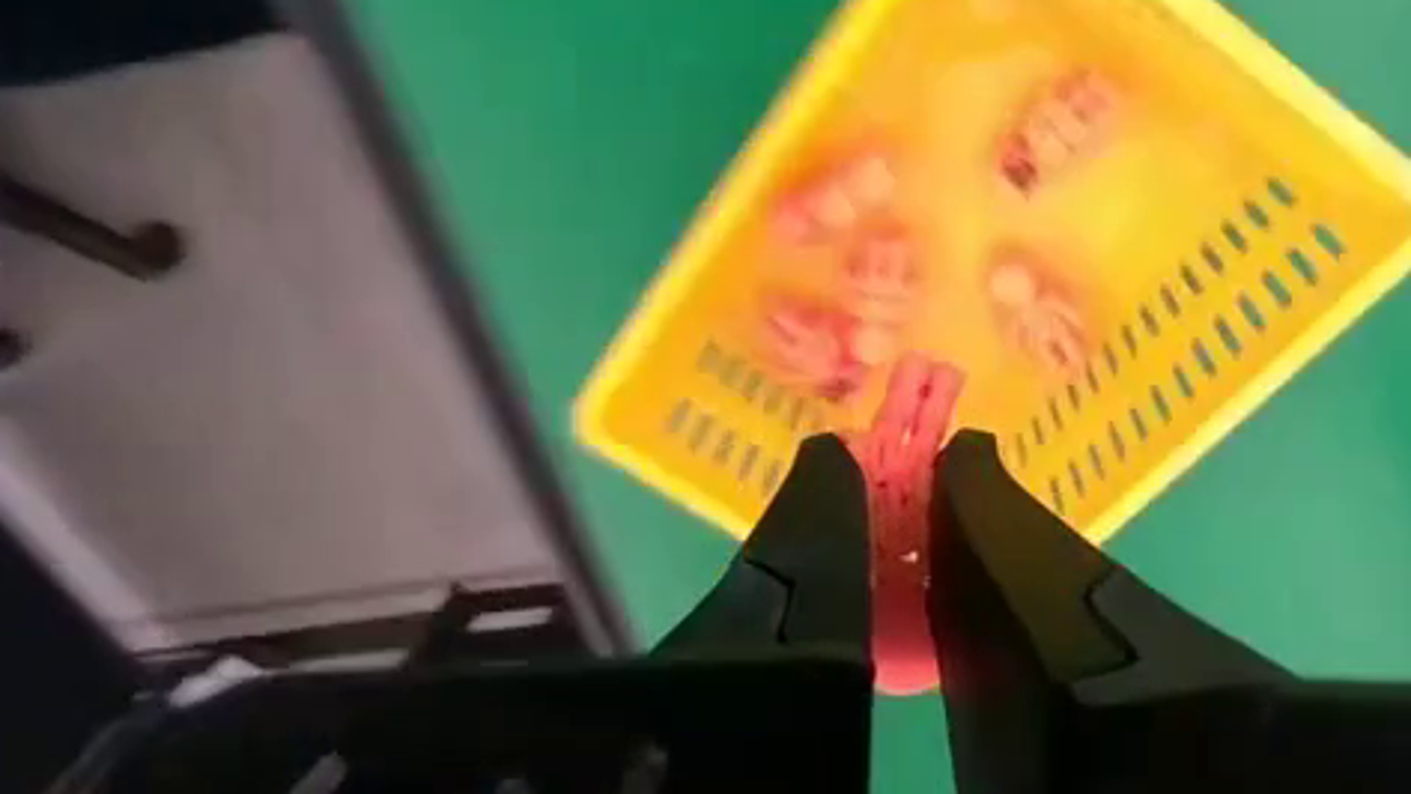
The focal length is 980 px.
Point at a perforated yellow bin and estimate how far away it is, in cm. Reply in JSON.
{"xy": [1149, 219], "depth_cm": 23.2}
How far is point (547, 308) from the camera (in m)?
0.266
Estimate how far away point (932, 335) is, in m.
0.251
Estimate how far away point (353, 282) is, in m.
1.152
